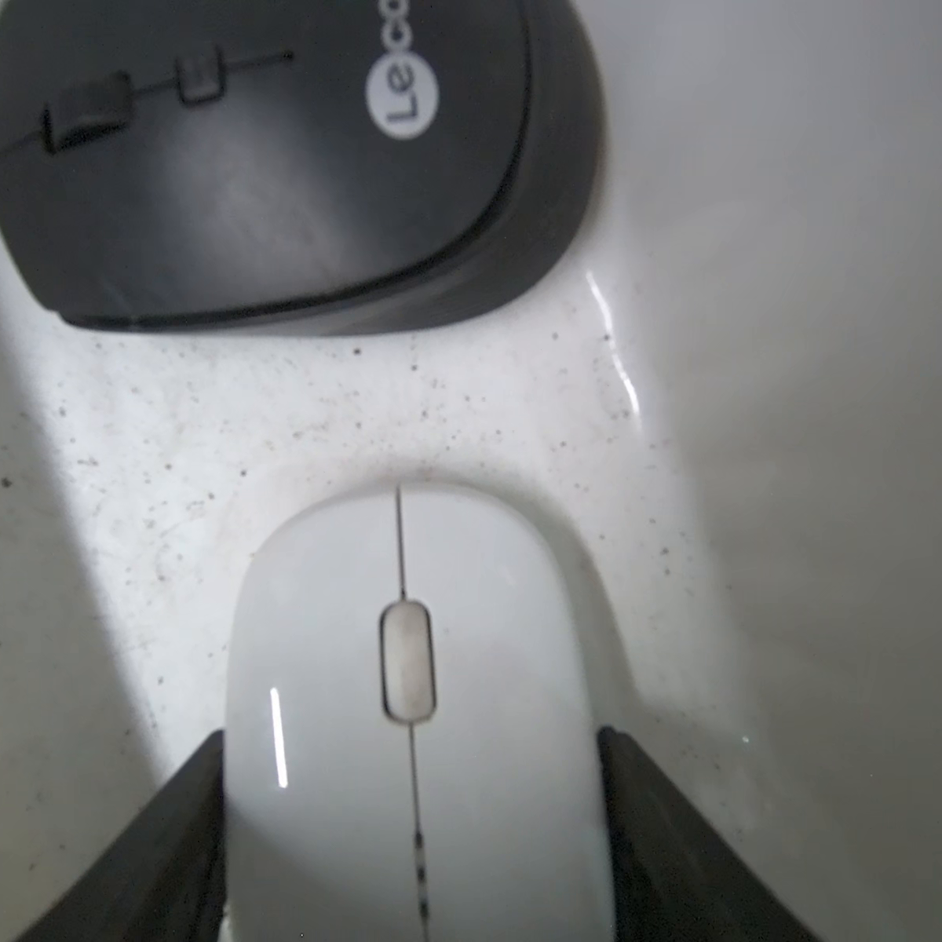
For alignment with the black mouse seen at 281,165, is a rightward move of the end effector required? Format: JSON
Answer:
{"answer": false}
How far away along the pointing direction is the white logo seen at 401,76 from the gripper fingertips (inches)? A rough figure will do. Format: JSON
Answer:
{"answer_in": 1}
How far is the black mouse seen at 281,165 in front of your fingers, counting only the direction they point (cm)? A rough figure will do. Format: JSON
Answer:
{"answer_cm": 2}
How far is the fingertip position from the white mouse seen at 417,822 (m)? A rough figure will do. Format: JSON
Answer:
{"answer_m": 0.02}
